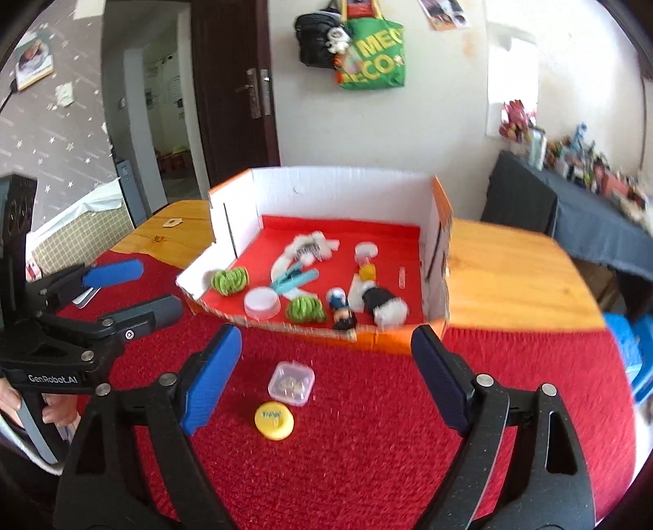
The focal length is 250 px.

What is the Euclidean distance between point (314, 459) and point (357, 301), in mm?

About 172 millimeters, straight-line.

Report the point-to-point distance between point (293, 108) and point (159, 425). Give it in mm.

About 1543 millimeters, straight-line.

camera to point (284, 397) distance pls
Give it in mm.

Estimated at 181 millimeters.

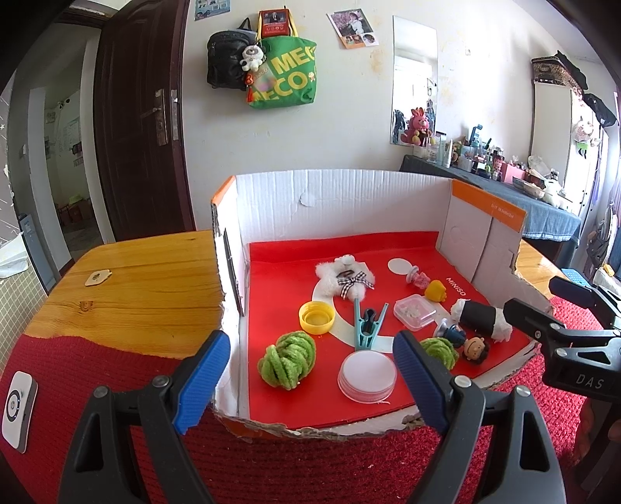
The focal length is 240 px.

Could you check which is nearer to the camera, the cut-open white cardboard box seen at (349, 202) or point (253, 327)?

Point (253, 327) is in front.

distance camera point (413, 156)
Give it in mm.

Maybe 1140 millimeters.

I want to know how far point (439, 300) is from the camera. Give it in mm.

Around 220 millimeters.

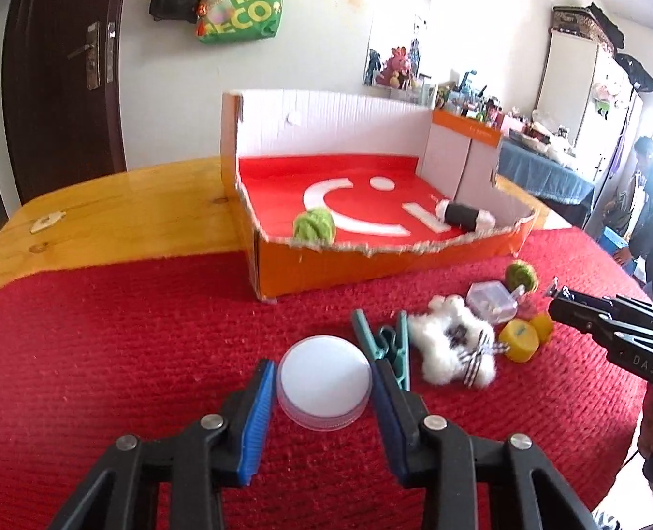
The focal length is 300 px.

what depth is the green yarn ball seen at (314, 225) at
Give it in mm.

Estimated at 198 millimeters.

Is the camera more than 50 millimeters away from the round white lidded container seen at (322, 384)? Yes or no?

yes

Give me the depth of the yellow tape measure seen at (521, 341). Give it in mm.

The yellow tape measure seen at (521, 341) sits about 161 millimeters away.

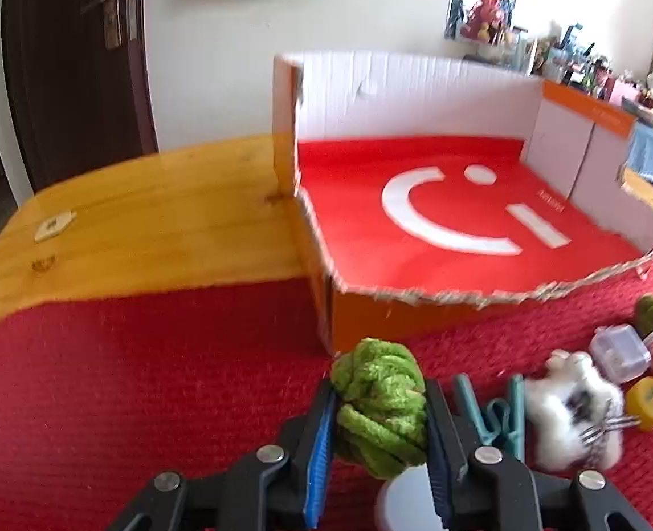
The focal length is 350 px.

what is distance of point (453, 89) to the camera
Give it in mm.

Approximately 294 millimeters.

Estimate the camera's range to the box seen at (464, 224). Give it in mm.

About 246 millimeters.

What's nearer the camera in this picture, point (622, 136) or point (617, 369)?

It's point (617, 369).

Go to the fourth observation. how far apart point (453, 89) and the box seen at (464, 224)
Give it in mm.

About 150 millimeters.

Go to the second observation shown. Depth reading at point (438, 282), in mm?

Roughly 220 millimeters from the viewpoint.

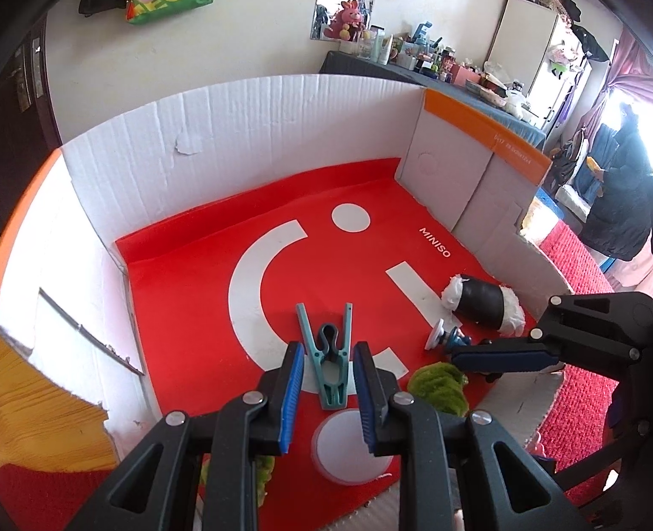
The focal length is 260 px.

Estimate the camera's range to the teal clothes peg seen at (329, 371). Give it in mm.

Maybe 125 millimeters.

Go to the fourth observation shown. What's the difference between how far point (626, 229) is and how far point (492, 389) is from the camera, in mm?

Point (626, 229) is farther by 77 millimeters.

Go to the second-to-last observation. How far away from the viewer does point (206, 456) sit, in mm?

It's about 126 millimeters away.

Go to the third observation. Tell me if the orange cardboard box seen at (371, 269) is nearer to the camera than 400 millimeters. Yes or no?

yes

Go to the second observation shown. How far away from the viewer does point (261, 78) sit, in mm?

Around 798 millimeters.

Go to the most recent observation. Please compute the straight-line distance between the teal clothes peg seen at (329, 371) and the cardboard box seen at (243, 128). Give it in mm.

That's roughly 154 millimeters.

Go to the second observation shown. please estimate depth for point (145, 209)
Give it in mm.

Somewhere near 1008 millimeters.

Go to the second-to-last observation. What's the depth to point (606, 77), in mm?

The depth is 946 millimeters.

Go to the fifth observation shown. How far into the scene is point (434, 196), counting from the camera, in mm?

Close to 227 millimeters.

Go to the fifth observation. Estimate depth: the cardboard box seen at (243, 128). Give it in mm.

Roughly 146 millimeters from the viewpoint.

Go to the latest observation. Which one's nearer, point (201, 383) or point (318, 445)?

Point (318, 445) is the nearer one.

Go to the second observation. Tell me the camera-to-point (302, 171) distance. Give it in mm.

Estimated at 240 millimeters.

